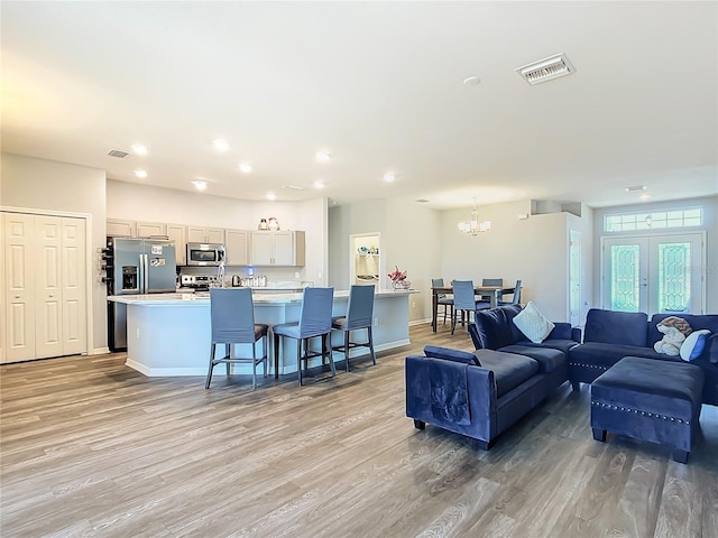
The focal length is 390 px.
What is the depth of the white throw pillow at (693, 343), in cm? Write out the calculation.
Edges: (702, 329), (686, 361)
Physical span ≈ 30.1 cm
Apparent span = √((702 − 686)² + (361 − 329)²) = 36 px
Distance from the camera = focal length × physical span ÷ apparent span = 390 × 30.1 ÷ 36 = 326.1 cm
